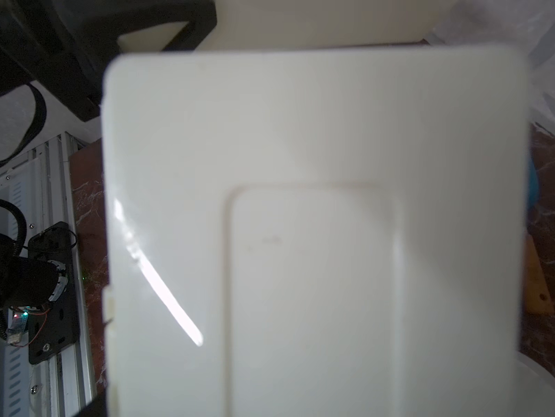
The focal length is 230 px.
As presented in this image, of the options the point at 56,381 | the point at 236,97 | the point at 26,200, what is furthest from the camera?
the point at 26,200

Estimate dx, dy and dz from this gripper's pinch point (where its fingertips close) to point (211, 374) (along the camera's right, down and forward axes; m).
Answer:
(-0.014, -0.018, -0.045)

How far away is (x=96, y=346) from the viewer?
1.078ft

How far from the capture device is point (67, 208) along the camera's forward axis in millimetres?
429

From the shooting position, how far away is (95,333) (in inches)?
13.20

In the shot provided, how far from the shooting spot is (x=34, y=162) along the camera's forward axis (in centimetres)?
48.6

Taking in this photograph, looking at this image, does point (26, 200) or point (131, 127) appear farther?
point (26, 200)

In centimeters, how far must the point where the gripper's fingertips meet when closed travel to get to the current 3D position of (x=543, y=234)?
37.8

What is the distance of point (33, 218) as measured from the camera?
43.2 centimetres

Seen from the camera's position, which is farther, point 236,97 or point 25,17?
point 25,17

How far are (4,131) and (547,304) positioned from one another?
88.8 cm

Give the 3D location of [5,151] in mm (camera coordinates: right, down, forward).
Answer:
(-571, -111, 486)

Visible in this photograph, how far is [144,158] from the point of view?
46 millimetres

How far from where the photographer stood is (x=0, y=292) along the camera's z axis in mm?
298

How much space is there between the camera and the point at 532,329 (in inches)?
10.04

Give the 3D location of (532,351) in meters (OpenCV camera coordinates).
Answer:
(0.271, 0.141, 0.248)

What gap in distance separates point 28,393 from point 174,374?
0.467 m

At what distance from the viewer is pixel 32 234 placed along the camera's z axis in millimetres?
418

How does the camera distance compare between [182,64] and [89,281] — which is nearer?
[182,64]

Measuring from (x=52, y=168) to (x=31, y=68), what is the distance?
50.3 centimetres

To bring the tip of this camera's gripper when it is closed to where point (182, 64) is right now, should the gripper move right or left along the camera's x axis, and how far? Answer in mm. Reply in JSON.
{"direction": "left", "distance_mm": 18}

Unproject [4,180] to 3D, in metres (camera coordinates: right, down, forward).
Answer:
(-0.571, -0.055, 0.484)

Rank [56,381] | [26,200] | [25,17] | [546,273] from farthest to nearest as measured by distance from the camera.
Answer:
[26,200] → [56,381] → [546,273] → [25,17]

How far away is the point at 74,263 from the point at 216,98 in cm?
48.0

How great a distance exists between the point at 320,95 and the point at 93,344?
442mm

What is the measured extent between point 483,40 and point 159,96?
55.2 cm

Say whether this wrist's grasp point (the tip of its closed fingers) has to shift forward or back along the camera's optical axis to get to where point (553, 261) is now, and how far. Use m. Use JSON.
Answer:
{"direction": "forward", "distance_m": 0.180}
